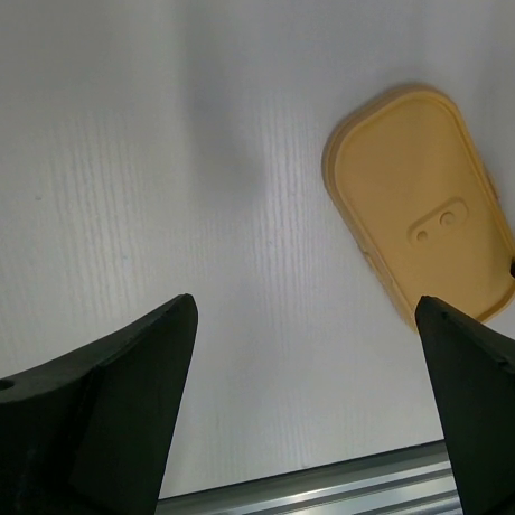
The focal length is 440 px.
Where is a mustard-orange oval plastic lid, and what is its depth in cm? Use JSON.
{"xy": [409, 185], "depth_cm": 29.3}
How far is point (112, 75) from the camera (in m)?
0.234
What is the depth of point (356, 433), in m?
0.360
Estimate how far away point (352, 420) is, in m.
0.354
